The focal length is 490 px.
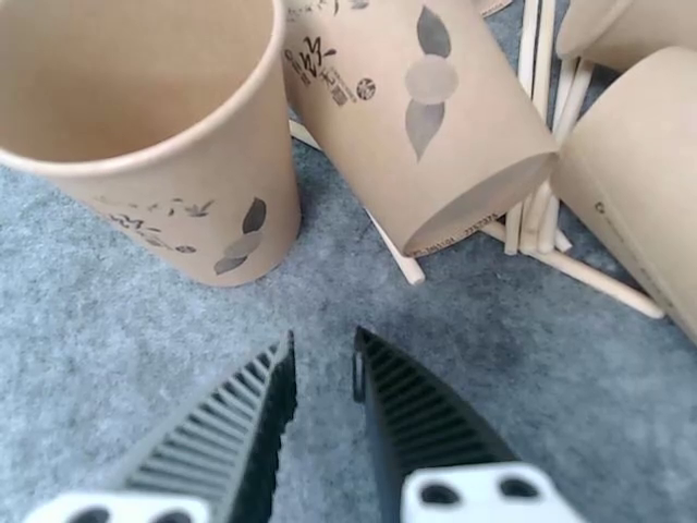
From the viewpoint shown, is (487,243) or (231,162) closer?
(231,162)

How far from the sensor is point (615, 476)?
0.136 m

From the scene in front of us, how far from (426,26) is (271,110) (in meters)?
0.044

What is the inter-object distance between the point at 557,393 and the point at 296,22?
4.98 inches

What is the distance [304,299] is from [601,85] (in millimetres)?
136

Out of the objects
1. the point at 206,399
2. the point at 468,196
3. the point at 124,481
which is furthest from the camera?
the point at 468,196

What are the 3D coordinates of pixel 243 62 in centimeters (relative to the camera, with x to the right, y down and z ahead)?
(-3.0, -5.8, 14.2)

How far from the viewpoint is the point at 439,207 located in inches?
4.65

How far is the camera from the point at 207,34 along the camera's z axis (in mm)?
138

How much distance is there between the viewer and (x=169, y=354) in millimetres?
159

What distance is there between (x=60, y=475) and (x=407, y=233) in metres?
0.126

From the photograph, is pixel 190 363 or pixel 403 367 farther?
pixel 190 363

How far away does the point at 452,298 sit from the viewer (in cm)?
15.8

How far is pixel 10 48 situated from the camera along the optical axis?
0.362 feet

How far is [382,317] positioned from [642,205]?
0.078m

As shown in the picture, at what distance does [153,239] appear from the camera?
125 mm

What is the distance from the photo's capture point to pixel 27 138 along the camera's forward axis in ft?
0.360

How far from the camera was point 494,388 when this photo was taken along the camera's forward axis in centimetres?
14.7

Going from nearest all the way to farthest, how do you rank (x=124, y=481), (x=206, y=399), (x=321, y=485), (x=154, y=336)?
(x=124, y=481), (x=206, y=399), (x=321, y=485), (x=154, y=336)

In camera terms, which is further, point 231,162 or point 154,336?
point 154,336

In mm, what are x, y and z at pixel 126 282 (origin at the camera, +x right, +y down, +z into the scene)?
(-76, 7, 170)

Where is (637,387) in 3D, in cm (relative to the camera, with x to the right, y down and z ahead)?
(8.5, 3.6, 14.4)

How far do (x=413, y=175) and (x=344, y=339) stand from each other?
0.198 feet
